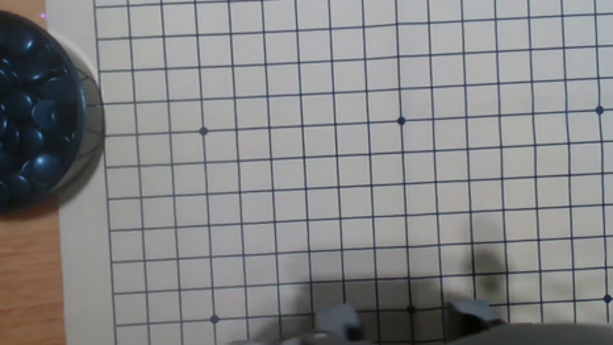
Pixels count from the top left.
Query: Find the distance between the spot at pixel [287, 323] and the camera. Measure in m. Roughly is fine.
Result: The spot at pixel [287, 323] lies at roughly 0.43 m from the camera.
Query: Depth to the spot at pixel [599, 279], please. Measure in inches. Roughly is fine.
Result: In camera coordinates, the spot at pixel [599, 279] has a depth of 17 in.
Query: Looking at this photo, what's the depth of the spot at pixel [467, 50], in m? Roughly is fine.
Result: From where the picture was taken, the spot at pixel [467, 50] is about 0.43 m away.
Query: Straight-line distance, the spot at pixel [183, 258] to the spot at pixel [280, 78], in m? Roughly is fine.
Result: Between the spot at pixel [183, 258] and the spot at pixel [280, 78], the distance is 0.15 m.
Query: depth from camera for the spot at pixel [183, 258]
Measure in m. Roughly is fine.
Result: From the lens, the spot at pixel [183, 258] is about 0.43 m away.
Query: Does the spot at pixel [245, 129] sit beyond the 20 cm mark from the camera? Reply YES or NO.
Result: YES
